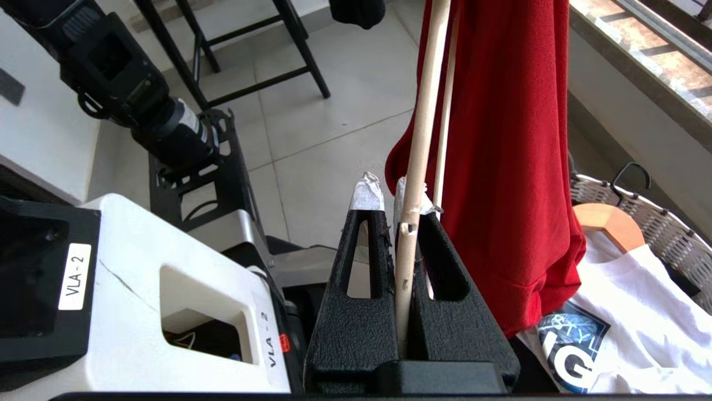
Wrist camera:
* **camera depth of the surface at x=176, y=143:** 20.0 inches.
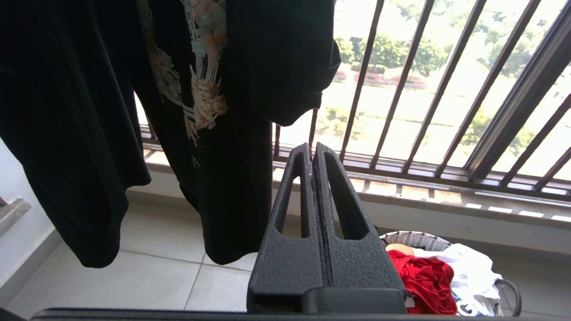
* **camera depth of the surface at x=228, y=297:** 42.1 inches.
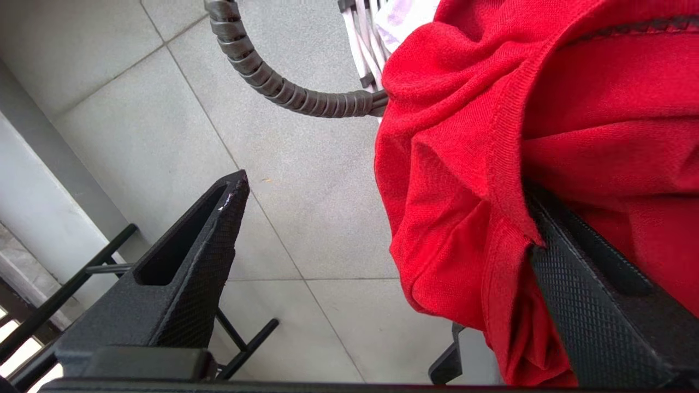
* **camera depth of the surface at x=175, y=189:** 36.7 inches.
